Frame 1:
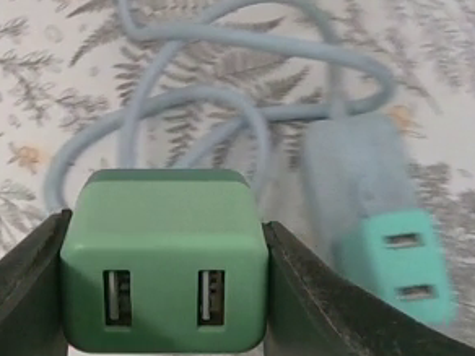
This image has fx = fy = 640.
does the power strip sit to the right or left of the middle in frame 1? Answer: right
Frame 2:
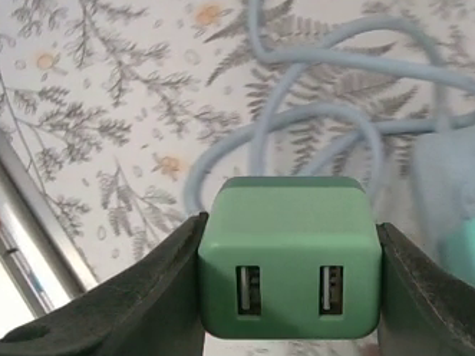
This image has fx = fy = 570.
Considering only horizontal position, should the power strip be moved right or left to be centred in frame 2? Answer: left
